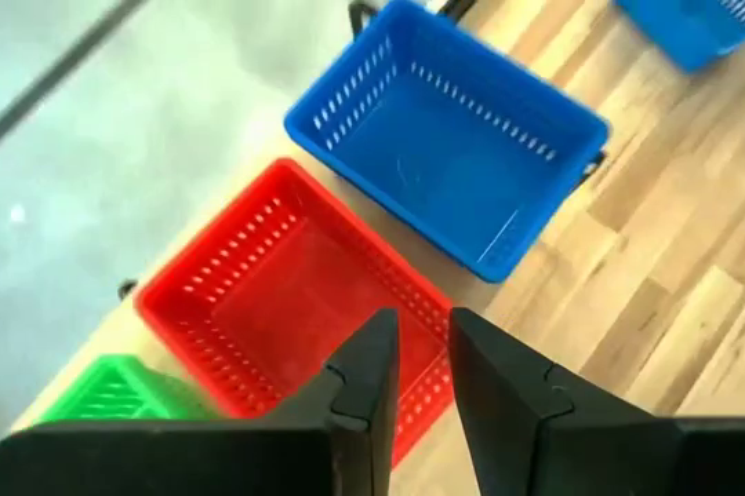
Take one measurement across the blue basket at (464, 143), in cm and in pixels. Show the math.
Actual span ≈ 15.2 cm
Edges: (343, 53), (555, 209)
Span in pixels = √((555 − 343)² + (209 − 53)²) = 263 px
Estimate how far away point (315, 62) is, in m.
1.45
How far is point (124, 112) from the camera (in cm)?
145.1
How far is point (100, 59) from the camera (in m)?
1.50
